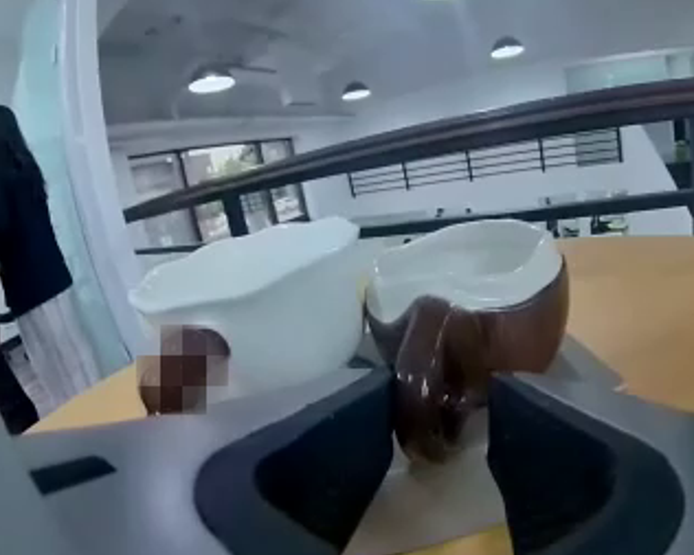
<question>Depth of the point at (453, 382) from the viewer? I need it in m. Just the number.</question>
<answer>0.11</answer>
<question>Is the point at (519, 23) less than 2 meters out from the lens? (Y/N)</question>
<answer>N.</answer>
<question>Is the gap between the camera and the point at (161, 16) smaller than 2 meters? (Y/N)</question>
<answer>N.</answer>
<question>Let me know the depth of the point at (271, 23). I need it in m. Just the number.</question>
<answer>3.85</answer>
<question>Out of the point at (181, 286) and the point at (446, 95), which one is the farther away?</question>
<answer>point at (446, 95)</answer>
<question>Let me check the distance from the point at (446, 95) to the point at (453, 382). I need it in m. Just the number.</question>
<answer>6.22</answer>
